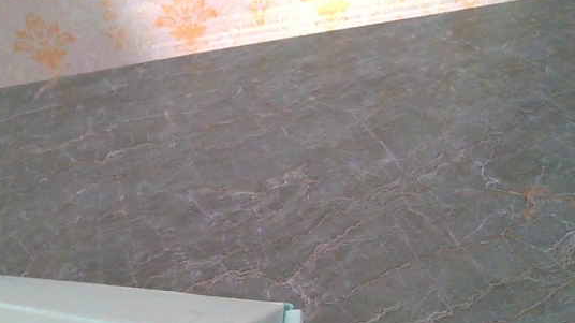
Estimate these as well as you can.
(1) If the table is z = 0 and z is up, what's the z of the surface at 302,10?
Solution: 2.3 centimeters
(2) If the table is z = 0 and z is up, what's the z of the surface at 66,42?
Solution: 3.2 centimeters
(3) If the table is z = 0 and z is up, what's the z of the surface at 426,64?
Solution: 0.0 centimeters
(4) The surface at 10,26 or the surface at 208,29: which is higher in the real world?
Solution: the surface at 10,26
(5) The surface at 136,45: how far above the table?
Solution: 1.7 centimeters
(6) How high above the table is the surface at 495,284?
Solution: 0.0 centimeters
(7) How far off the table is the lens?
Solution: 18.8 centimeters
